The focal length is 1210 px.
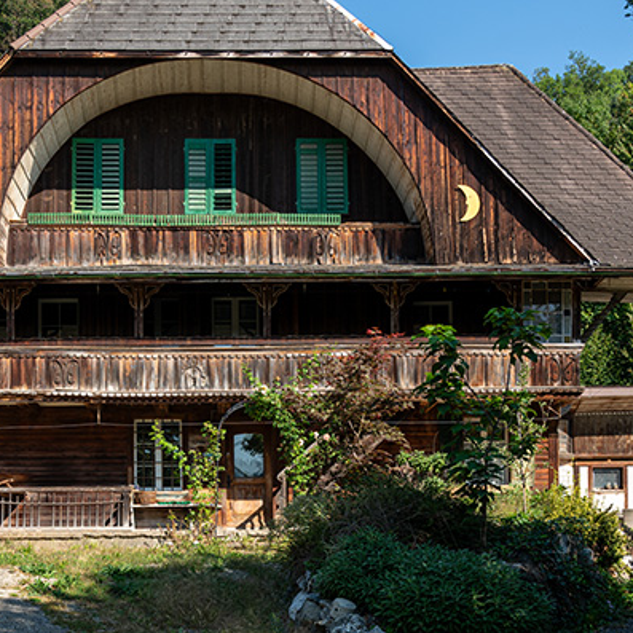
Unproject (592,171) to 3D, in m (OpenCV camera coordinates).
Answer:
(7.11, -3.74, 31.76)

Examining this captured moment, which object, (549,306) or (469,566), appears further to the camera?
(549,306)

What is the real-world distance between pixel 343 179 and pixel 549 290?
18.3 ft

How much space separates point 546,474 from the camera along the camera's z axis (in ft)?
92.8

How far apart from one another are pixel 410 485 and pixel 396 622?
12.6 ft

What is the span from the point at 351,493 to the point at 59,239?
11.5 metres

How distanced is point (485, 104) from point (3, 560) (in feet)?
63.0

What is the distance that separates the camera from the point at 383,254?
27883 millimetres

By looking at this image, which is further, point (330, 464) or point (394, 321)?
point (394, 321)

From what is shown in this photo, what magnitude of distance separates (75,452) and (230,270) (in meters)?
5.56

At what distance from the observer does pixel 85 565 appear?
20652 millimetres

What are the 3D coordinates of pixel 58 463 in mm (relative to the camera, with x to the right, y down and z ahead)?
(-5939, 3375, 27423)

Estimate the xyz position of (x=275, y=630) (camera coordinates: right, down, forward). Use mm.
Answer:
(-541, 4108, 15712)

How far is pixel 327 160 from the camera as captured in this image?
2960 centimetres

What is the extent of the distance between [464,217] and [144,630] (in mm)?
14031

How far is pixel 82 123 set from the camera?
28.9m

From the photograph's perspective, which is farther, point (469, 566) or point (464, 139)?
point (464, 139)

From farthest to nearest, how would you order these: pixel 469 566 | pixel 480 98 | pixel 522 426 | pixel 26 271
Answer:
1. pixel 480 98
2. pixel 26 271
3. pixel 522 426
4. pixel 469 566

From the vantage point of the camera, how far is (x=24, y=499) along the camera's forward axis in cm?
2664

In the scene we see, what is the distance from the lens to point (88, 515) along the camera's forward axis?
26.3m

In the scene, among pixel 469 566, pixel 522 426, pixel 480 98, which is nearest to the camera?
pixel 469 566

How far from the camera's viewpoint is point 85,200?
94.4 feet

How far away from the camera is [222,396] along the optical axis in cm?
2619
